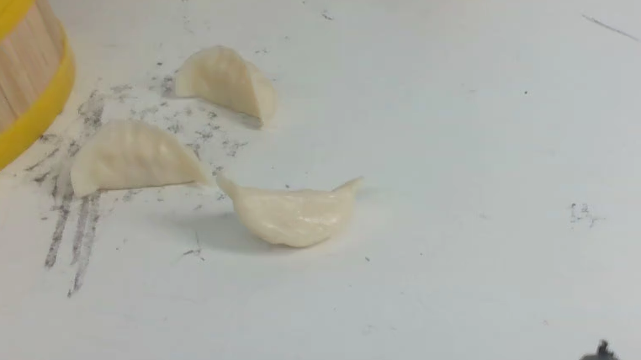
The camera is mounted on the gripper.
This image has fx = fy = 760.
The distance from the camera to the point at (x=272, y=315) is 295 millimeters.
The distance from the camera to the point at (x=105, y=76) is 448 millimeters.
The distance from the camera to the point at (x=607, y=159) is 336 millimeters.
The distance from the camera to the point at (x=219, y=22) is 479 millimeters.
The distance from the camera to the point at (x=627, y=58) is 395 millimeters.
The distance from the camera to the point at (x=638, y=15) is 425 millimeters.
